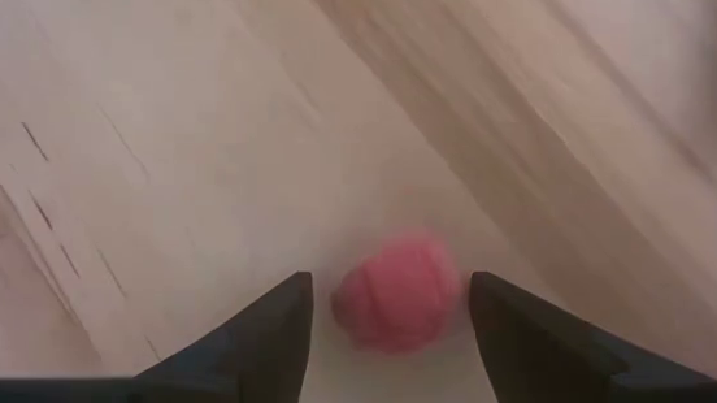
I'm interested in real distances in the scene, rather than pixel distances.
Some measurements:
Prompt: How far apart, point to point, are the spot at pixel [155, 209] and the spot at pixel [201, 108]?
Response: I get 1.3 inches.

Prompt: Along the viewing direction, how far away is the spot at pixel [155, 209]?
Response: Its depth is about 4.8 inches.

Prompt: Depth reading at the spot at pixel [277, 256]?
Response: Looks like 4.6 inches.

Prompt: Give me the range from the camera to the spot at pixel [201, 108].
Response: 4.8 inches, roughly.

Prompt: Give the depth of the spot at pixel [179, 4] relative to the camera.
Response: About 5.0 inches from the camera.

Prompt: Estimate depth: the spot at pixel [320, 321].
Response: It's 4.5 inches away.

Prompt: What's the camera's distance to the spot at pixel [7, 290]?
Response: 4.8 inches or so.

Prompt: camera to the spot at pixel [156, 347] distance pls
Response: About 4.6 inches from the camera.

